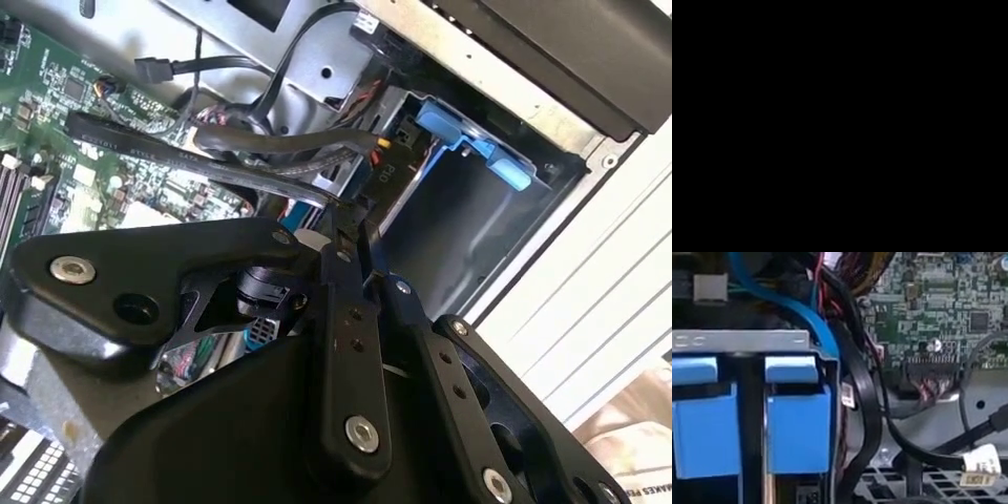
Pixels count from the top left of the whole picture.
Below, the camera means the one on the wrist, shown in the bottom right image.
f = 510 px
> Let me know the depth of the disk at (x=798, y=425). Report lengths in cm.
about 16.6 cm
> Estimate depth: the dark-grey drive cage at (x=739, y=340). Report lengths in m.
about 0.159 m
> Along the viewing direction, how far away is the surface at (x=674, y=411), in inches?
about 6.2 in
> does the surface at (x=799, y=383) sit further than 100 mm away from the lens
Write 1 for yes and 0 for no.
1
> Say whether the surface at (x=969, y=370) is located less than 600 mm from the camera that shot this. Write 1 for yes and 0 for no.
1
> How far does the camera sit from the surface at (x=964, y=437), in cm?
about 30.4 cm
